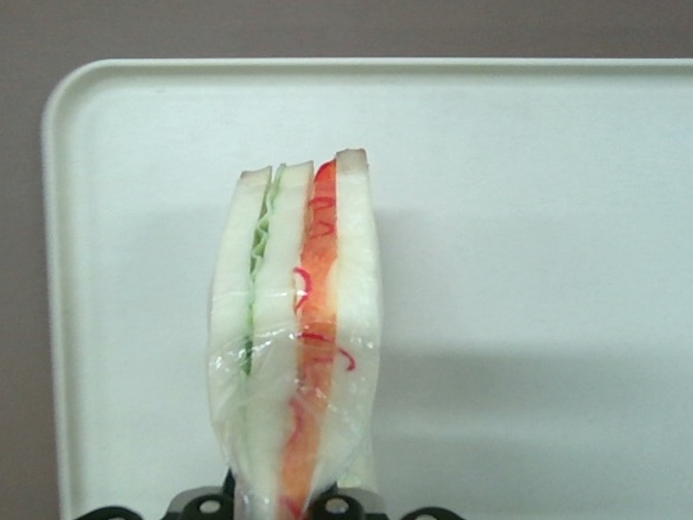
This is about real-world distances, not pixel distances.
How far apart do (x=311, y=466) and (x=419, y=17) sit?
227 millimetres

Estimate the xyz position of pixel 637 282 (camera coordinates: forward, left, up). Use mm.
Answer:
(276, -147, -12)

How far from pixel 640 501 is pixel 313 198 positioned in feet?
0.812

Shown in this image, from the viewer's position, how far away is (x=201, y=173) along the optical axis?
0.269m

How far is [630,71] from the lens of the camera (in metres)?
0.270

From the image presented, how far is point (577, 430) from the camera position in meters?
0.277

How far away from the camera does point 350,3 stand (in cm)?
27.1

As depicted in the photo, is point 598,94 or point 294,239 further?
point 598,94

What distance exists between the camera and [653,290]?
27.6 cm

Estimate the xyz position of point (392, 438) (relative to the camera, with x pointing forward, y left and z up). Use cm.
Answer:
(27.5, -2.4, -9.2)

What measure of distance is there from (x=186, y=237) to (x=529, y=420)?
198 mm

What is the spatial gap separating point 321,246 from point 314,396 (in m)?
0.042

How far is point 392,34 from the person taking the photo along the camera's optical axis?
0.271 m

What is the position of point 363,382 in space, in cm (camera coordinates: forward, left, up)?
(13.3, -0.4, -3.0)

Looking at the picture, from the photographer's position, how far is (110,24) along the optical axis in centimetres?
26.9

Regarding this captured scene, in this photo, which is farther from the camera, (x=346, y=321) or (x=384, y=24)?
(x=384, y=24)

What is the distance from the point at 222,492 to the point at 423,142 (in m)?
0.198

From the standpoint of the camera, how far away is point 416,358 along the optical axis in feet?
0.899

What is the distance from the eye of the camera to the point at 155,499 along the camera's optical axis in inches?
10.74

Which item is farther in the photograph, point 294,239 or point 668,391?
point 668,391

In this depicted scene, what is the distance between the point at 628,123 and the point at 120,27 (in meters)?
0.254
